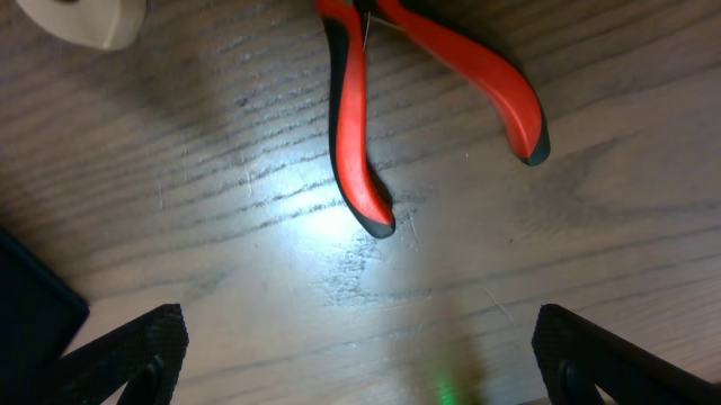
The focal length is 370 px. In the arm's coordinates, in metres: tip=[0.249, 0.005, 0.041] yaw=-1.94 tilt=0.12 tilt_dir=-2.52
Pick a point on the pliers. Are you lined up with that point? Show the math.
Pliers: at (462, 51)
Going straight down, the gripper lands at: (343, 221)
Error right in the picture: about 0.034 m
Error up in the picture: about 0.065 m
Picture right, in the arm's axes = (cos(yaw), sin(yaw)) = (cos(-1.94), sin(-1.94)) = (-0.361, -0.933)
Picture up, in the arm's axes = (-sin(yaw), cos(yaw)) = (0.933, -0.361)
Move = error right * picture right + error up * picture up = 0.034 * (-0.361, -0.933) + 0.065 * (0.933, -0.361) = (0.048, -0.055) m
Target = tip + move = (0.249, 0.005) + (0.048, -0.055) = (0.297, -0.050) m
Distance to move = sqrt(0.048^2 + (-0.055)^2) = 0.073 m
Lined up (within 0.02 m)? 0.073 >= 0.02, so no
